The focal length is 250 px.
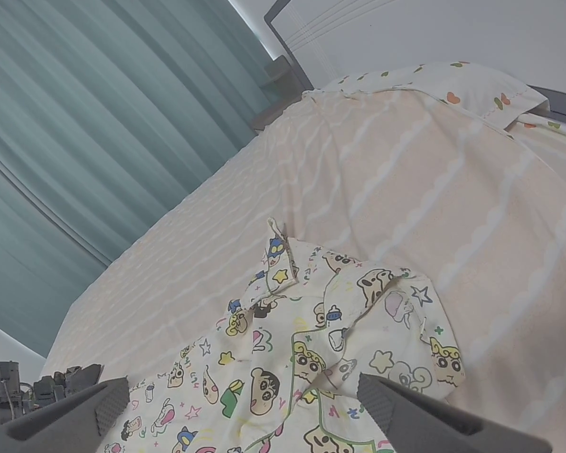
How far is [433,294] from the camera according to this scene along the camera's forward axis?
24.0 centimetres

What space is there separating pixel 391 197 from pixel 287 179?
0.285m

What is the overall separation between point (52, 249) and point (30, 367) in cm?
141.9

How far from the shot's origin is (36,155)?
3.462 feet

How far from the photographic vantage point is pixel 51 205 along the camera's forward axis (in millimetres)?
1206

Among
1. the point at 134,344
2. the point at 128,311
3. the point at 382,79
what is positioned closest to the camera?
the point at 134,344

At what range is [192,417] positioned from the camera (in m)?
0.256

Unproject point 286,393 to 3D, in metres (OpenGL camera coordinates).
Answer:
(0.009, -0.171, -0.223)

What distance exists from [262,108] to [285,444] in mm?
1646

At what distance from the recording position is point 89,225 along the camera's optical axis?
53.82 inches

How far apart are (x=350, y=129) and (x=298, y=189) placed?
0.526 feet

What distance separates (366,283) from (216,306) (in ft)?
0.904

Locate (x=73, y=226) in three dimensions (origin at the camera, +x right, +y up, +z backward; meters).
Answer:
(-1.425, 0.042, -1.319)

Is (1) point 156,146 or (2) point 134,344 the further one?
(1) point 156,146

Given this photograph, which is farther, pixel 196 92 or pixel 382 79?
pixel 196 92

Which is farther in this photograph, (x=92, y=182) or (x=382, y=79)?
(x=92, y=182)

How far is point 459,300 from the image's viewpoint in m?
0.220

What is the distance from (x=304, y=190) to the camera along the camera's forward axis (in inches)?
19.98

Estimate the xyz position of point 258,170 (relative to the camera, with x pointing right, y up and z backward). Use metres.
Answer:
(-0.077, 0.182, -0.795)

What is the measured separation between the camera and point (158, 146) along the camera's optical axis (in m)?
1.352

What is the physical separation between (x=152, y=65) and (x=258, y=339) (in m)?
1.540

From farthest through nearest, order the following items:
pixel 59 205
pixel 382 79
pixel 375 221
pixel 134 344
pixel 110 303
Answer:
pixel 59 205 > pixel 110 303 > pixel 382 79 > pixel 134 344 > pixel 375 221

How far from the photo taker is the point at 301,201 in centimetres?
49.4
